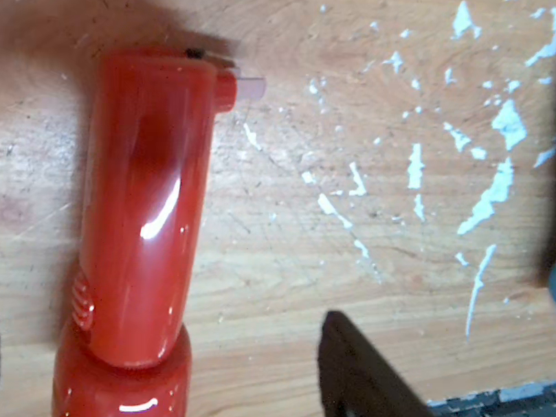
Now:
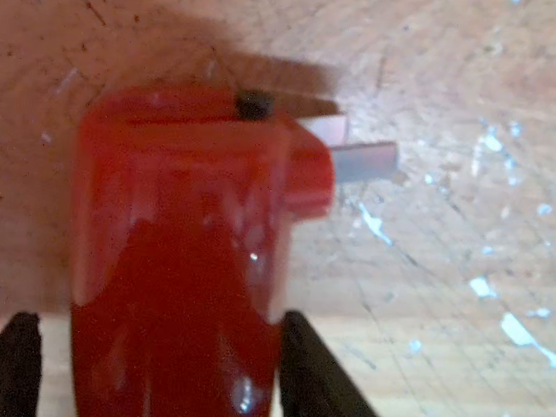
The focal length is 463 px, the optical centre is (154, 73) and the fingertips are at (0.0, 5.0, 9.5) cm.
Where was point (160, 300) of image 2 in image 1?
[148, 153]
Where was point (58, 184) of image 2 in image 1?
[69, 107]
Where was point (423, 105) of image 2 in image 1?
[278, 66]
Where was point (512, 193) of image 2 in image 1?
[322, 118]
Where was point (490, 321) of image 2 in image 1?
[312, 198]
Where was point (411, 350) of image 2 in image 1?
[270, 219]
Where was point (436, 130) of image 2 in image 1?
[284, 80]
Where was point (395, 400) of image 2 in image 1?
[261, 255]
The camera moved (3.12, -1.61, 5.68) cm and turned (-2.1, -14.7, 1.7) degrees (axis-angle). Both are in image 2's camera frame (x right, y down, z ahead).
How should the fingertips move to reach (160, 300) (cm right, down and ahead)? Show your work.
Same point in image 1: (148, 153)
Lens distortion: small
With the camera's turn undone = (148, 153) rotated by (2.1, 14.7, -1.7) degrees = (271, 136)
Parallax in y = 136 − 300 = -164 px
Pixels from centre = 136 − 73 = 63 px
Depth = (focal length × move down − pixels from centre × move ahead) / parallax = (463 × (-1.61) − 63 × 5.68) / (-164) = (-745.43 − 357.84) / (-164) = -1103.27 / (-164) = 6.7 cm
Right of the camera ≈ 0.1 cm
Down from the camera ≈ 3.1 cm
From the fingertips = (right, down, depth) − fingertips = (0.1, 3.1, 6.7) − (0.0, 5.0, 9.5) = (0.1, -1.9, -2.8) cm
Between the fingers? no
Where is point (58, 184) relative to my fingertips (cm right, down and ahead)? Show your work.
Same point in image 1: (69, 107)
Lens distortion: small
With the camera's turn undone = (69, 107) rotated by (2.1, 14.7, -1.7) degrees = (190, 90)
Parallax in x = 190 − 58 = 132 px
Pixels from centre = 190 − 154 = 36 px
Depth = (focal length × move right − pixels from centre × move ahead) / parallax = (463 × 3.12 − 36 × 5.68) / 132 = (1444.56 − 204.48) / 132 = 1240.08 / 132 = 9.4 cm
Right of the camera ≈ -1.9 cm
Down from the camera ≈ 2.1 cm
From the fingertips = (right, down, depth) − fingertips = (-1.9, 2.1, 9.4) − (0.0, 5.0, 9.5) = (-1.9, -2.9, -0.1) cm
Between the fingers? no
